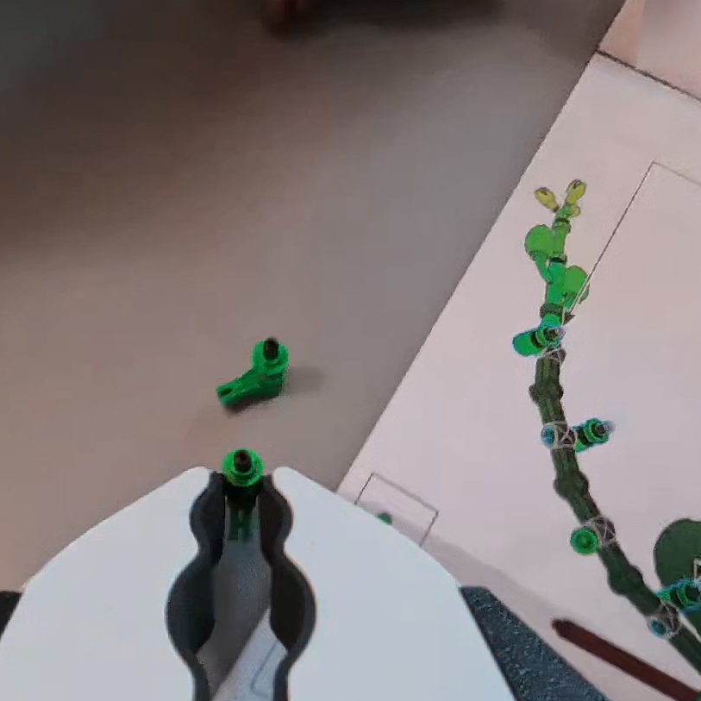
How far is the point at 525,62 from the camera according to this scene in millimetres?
220

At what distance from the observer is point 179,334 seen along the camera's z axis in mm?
165

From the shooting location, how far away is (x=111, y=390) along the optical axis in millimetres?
155

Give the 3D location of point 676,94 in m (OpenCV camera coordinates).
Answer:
(0.082, -0.061, 0.222)

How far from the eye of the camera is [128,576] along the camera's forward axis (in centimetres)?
9.0

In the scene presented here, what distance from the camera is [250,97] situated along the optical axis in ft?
0.66

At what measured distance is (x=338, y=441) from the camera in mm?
160

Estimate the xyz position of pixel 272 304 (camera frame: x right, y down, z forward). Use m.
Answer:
(-0.020, -0.008, 0.173)

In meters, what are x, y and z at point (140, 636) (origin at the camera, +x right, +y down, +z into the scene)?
(-0.026, 0.036, 0.078)

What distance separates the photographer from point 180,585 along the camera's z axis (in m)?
0.09

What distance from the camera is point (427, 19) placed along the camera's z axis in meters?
0.22

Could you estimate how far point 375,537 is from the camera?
0.10m
